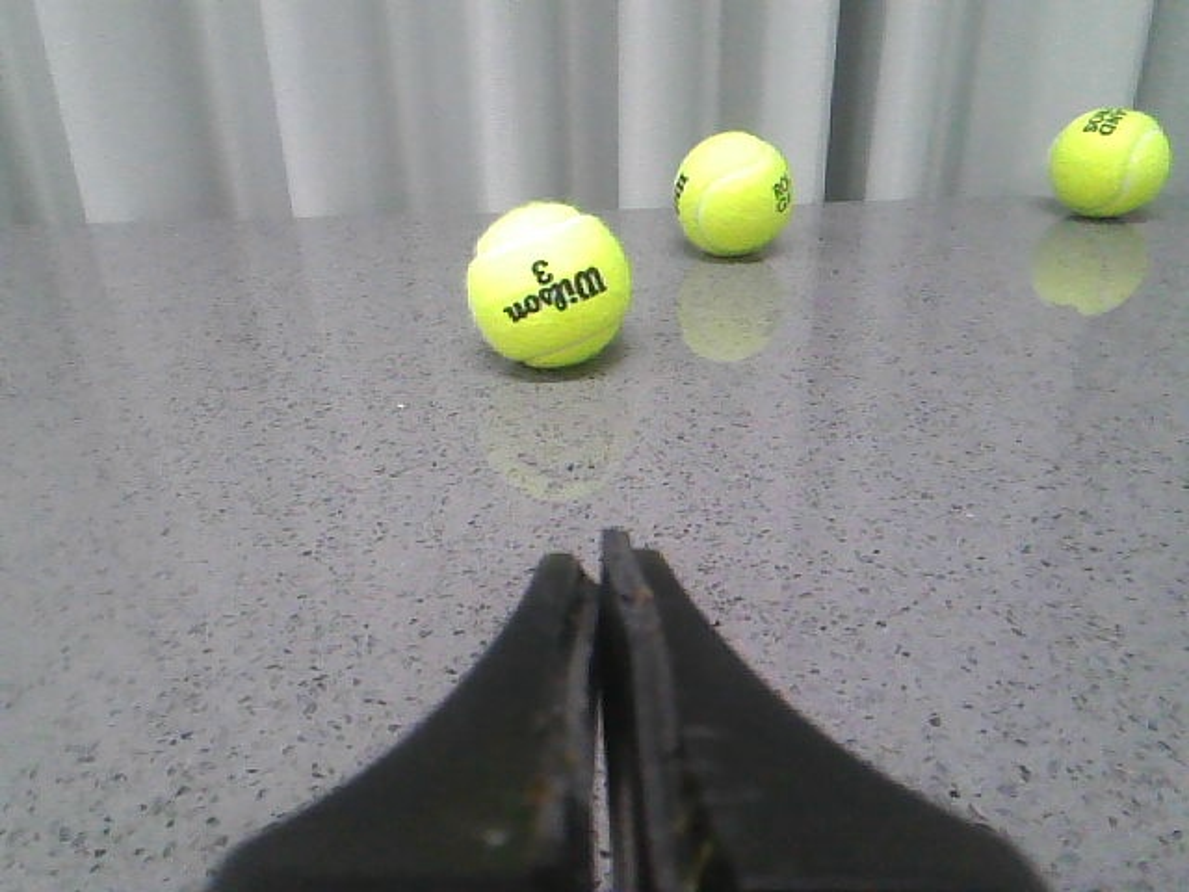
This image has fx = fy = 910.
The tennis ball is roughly 0.065 m across.
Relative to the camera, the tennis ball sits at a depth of 0.348 m.
